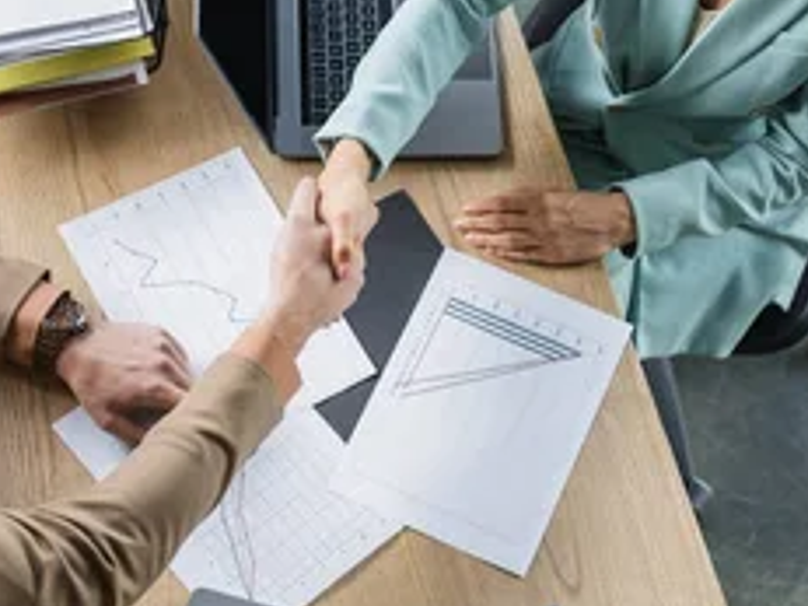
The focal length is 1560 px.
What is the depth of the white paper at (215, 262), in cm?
172.1
